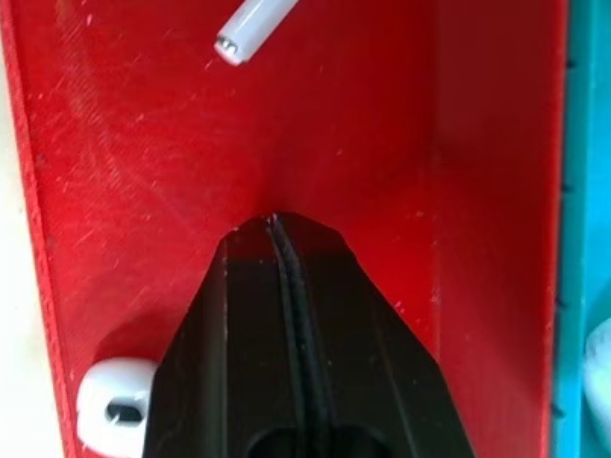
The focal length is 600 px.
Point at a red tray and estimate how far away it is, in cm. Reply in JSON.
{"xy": [393, 116], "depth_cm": 10.3}
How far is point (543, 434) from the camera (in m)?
0.081
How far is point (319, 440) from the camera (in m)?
0.058
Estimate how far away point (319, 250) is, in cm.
8.3
